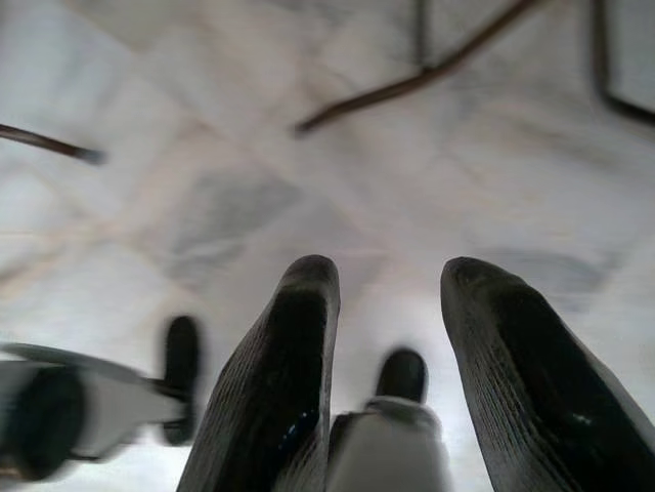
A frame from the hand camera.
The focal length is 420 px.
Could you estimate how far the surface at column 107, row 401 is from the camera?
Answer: 36.9cm or so.
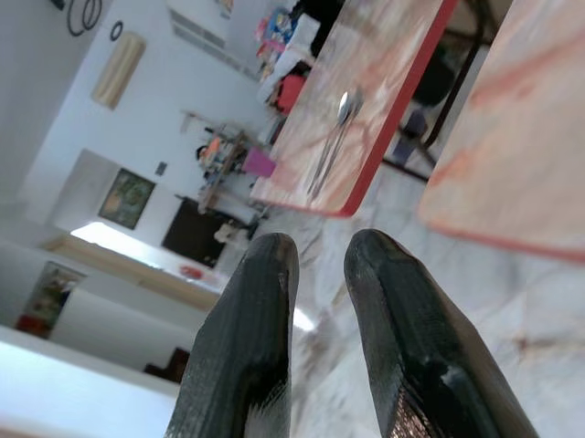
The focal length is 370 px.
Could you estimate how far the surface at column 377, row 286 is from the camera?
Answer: 7.2cm or so.
